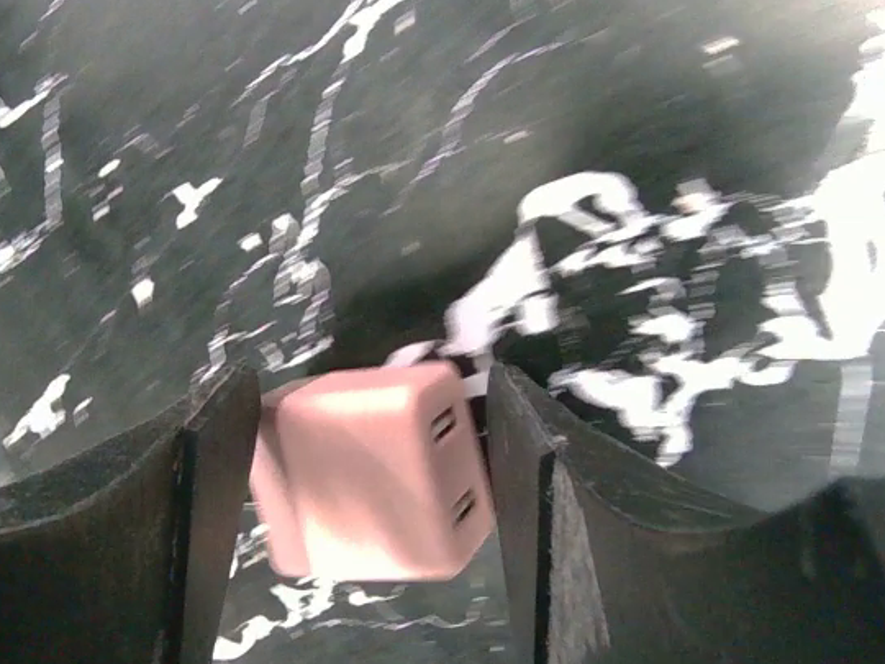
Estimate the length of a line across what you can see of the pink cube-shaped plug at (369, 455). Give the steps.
Actual size ≈ 4.4 cm
Opposite edges: (366, 368), (375, 581)
Size in pixels = √((375 - 366)² + (581 - 368)²) = 213 px
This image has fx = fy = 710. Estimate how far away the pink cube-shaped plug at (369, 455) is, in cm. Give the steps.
Depth = focal length × actual size / size in pixels = 710 × 4.4 / 213 = 14.7 cm
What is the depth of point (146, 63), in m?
0.178
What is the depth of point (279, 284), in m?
0.175
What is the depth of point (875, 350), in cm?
11.9
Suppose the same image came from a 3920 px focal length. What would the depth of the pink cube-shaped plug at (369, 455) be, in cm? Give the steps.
Depth = focal length × actual size / size in pixels = 3920 × 4.4 / 213 = 81.0 cm
